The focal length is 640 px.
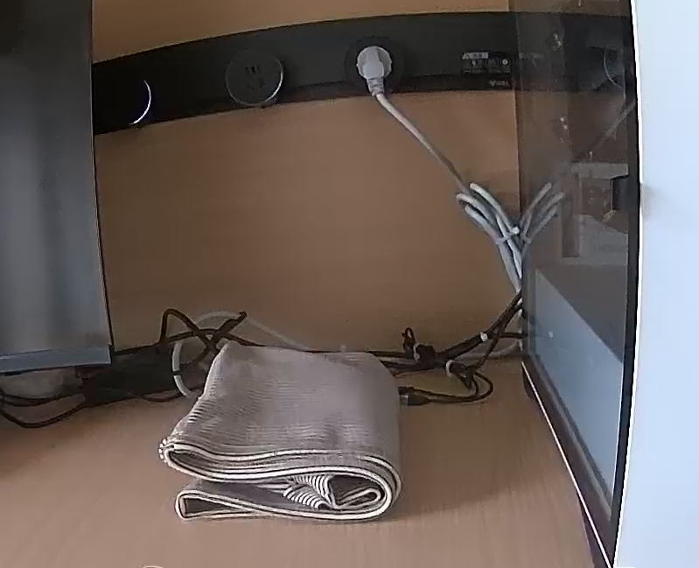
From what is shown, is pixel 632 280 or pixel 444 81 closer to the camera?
pixel 632 280

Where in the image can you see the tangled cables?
[204, 337]

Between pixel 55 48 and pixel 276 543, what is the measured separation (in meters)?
0.457

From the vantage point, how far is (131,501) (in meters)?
0.480

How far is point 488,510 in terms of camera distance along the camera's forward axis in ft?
1.391

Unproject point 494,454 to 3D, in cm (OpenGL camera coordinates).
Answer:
(11.7, -13.5, -50.8)

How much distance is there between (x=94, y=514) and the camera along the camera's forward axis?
18.18 inches

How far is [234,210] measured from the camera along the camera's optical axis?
2.376 ft

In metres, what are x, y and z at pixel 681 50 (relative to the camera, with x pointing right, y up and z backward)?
(0.140, 0.109, -0.251)

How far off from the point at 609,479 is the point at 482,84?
0.464 metres

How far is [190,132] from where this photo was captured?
71.3 cm

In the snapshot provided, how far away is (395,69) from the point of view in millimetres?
662

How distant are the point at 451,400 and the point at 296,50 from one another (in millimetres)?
396

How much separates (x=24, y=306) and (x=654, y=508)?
532 mm

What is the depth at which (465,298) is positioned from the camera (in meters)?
0.715

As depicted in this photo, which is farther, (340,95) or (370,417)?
(340,95)

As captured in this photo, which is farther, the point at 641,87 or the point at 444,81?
the point at 444,81

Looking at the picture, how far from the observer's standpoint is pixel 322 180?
709 millimetres
